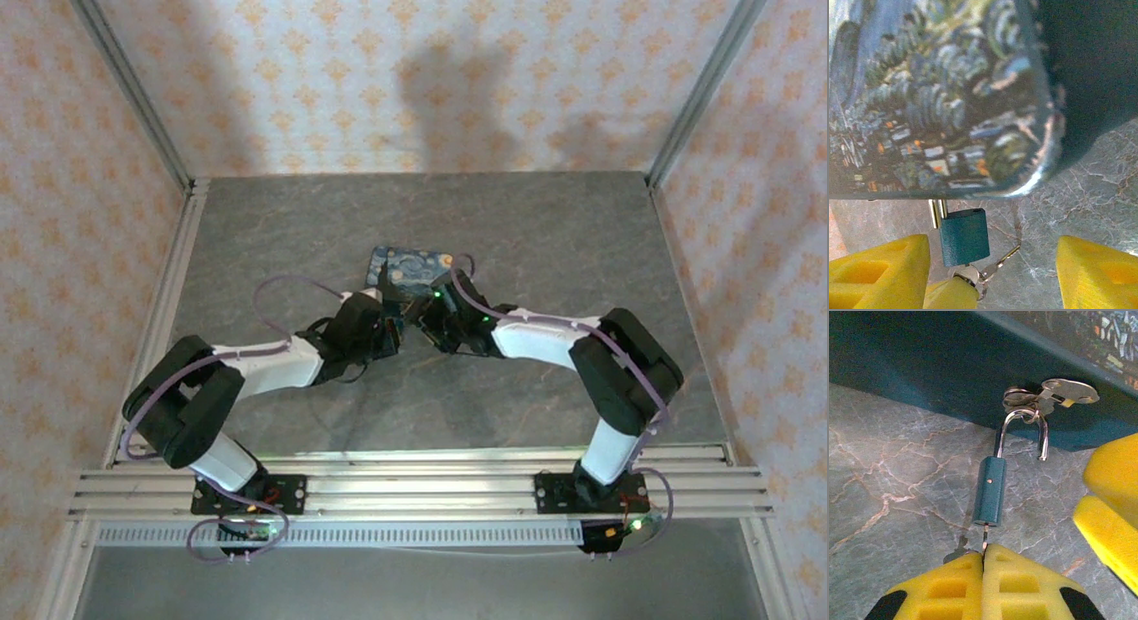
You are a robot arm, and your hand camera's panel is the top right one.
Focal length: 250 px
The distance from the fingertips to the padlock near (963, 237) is 33 millimeters.
